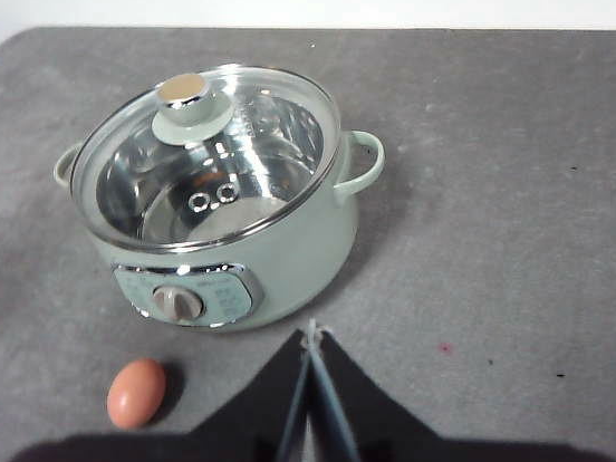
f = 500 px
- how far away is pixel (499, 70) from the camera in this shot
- Depth: 66.1 centimetres.
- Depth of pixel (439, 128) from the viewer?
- Somewhere near 60.8 centimetres.
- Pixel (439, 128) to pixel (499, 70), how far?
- I'd say 13.6 centimetres.
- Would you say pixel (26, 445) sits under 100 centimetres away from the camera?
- yep
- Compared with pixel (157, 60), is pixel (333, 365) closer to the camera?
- yep
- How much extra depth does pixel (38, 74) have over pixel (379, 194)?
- Roughly 31.9 centimetres.
